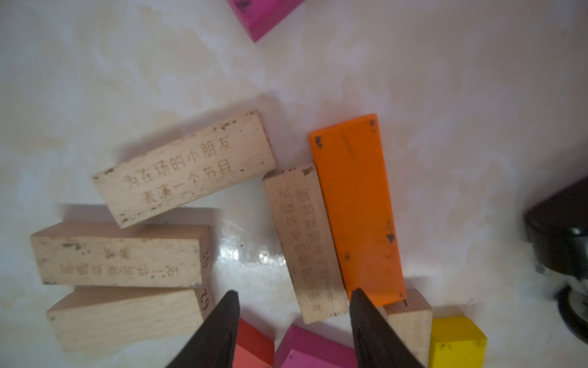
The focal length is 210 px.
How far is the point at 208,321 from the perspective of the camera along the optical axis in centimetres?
7.4

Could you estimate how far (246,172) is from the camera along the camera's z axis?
89 mm

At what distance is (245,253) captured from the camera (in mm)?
113

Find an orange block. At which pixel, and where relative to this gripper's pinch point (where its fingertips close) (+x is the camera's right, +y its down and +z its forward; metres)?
(356, 207), offset (0.029, -0.041, -0.001)

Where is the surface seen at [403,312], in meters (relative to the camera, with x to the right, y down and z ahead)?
(0.059, 0.063, 0.108)

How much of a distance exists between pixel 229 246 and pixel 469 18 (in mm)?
151

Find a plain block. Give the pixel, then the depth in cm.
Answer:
(302, 235), 9.7 cm

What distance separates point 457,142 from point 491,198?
3.7 cm

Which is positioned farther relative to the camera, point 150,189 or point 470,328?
point 470,328

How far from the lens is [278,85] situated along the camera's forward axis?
9.4cm

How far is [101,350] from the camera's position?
12.6cm

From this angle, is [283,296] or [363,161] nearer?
[363,161]

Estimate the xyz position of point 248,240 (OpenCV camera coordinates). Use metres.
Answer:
(-0.023, 0.028, 0.112)

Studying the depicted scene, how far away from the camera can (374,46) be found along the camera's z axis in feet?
0.300

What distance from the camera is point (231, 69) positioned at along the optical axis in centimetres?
9.2

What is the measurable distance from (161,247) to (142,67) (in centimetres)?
7.6

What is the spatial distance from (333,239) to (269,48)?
3.38 inches

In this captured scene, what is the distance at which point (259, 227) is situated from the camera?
0.361ft
